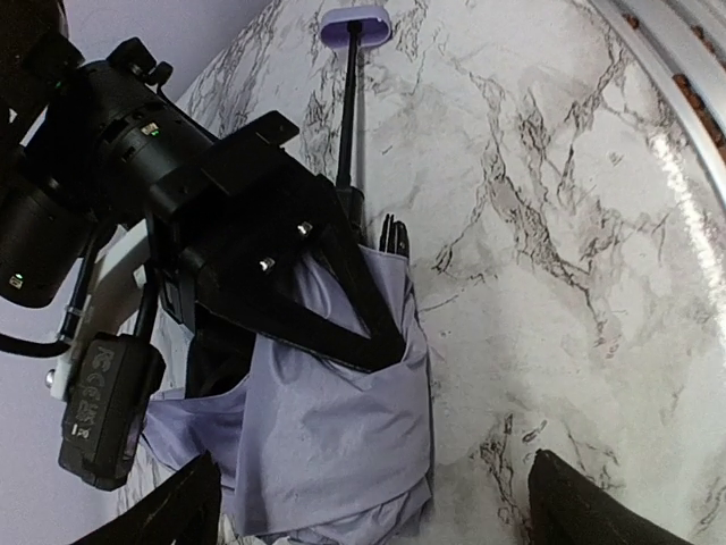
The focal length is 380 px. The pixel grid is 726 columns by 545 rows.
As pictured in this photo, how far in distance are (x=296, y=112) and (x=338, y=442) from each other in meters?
0.270

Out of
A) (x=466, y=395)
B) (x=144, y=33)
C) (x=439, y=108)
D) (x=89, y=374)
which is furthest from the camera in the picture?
(x=144, y=33)

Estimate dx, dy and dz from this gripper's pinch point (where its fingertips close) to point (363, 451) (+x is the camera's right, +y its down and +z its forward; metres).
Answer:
(-0.003, 0.008, 0.035)

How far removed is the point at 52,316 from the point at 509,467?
2.209ft

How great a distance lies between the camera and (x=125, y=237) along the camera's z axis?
4.63 inches

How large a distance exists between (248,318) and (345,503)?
2.89 inches

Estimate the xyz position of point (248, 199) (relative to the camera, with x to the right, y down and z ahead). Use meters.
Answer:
(-0.042, -0.028, 0.126)

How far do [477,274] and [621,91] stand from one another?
11.5 centimetres

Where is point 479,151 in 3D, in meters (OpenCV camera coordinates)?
(0.055, -0.065, 0.182)

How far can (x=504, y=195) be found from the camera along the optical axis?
0.169 meters

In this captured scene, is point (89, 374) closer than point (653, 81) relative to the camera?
Yes

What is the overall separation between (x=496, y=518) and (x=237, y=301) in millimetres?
134

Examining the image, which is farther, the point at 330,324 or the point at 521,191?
the point at 521,191

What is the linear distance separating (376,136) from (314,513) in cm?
20.9

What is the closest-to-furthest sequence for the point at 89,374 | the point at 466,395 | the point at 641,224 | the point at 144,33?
the point at 89,374, the point at 641,224, the point at 466,395, the point at 144,33

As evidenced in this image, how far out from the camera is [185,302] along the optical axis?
0.446 feet

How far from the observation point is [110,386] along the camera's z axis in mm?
97

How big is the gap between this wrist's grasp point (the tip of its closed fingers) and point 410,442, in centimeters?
4.8

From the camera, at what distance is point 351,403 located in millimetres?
132

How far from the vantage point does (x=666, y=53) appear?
0.417ft

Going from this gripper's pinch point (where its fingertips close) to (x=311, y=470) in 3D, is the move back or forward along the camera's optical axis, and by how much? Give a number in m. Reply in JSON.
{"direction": "forward", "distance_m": 0.029}

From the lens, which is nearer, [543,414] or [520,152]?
[543,414]

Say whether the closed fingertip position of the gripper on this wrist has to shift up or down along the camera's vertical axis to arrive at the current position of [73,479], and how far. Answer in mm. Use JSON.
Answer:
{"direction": "down", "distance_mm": 258}

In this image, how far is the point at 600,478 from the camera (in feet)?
0.372

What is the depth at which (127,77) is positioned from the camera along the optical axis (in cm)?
13.9

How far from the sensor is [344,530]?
0.119 m

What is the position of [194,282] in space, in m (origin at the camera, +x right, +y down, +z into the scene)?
(-0.058, 0.001, 0.118)
